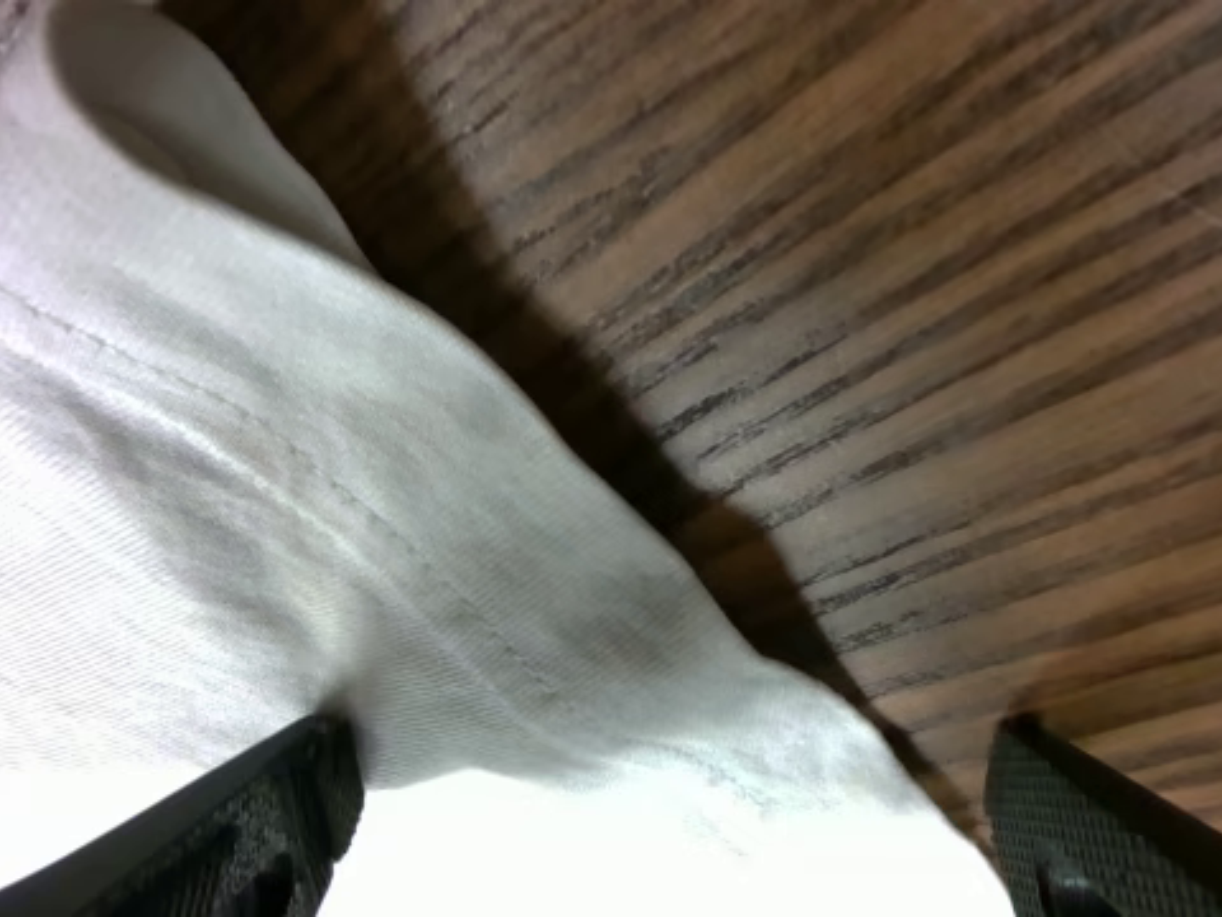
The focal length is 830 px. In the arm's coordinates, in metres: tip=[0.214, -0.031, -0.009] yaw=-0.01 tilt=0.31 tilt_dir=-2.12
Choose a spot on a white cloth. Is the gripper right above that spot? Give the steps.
White cloth: pixel (238, 518)
Where the gripper would land: (673, 759)
Error right in the picture ≈ -0.040 m
Error up in the picture ≈ 0.035 m
Picture right, in the arm's axes = (cos(yaw), sin(yaw)) = (cos(-0.01), sin(-0.01)) = (1.000, -0.010)
Picture up, in the arm's axes = (-sin(yaw), cos(yaw)) = (0.010, 1.000)
Move = error right * picture right + error up * picture up = -0.040 * (1.000, -0.010) + 0.035 * (0.010, 1.000) = (-0.040, 0.035) m
Target = tip + move = (0.214, -0.031) + (-0.040, 0.035) = (0.174, 0.004) m
Length of the move = sqrt((-0.040)^2 + 0.035^2) = 0.053 m
Lined up (within 0.02 m)? 0.053 >= 0.02, so no
